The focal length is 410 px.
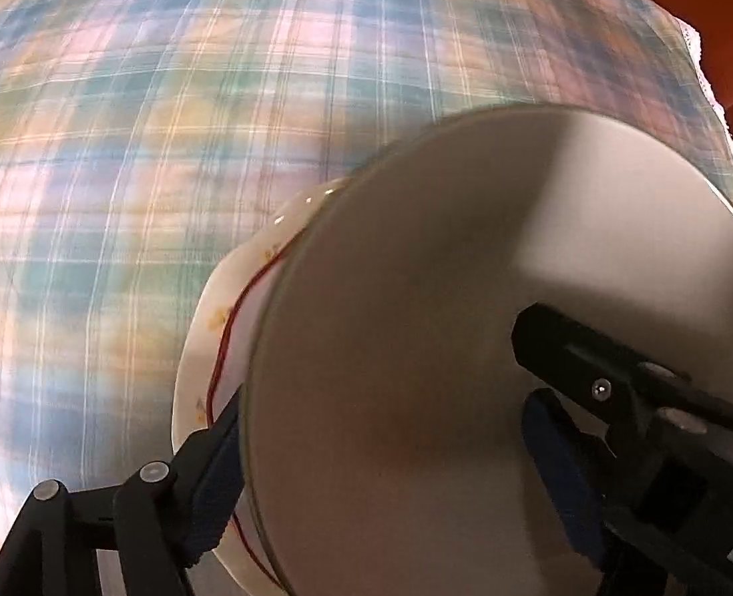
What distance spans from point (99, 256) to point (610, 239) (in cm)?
21.1

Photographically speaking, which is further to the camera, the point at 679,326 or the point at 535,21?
the point at 535,21

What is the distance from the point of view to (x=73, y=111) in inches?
7.33

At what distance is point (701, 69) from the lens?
1.123 ft

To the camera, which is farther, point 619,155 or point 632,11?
point 632,11

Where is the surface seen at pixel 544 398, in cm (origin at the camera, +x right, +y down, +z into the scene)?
(4.9, 2.9, 10.4)

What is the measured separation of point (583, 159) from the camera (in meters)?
0.079

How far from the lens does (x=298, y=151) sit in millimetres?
202

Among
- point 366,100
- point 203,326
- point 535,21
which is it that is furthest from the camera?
point 535,21

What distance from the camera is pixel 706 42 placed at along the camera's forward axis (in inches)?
12.22

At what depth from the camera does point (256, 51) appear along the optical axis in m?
0.216

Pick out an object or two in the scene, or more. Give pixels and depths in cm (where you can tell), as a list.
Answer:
- plain grey plate (489, 383)
- plaid tablecloth (120, 115): 19.1 cm
- cream floral plate (217, 349): 13.0 cm

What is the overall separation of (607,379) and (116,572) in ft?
0.701

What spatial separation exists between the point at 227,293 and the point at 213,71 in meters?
0.156

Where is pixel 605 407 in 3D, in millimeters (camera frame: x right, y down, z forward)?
(50, 24, 75)

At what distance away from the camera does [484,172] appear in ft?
0.262

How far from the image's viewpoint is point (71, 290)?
0.164 metres

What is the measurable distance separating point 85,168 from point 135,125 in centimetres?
3.7
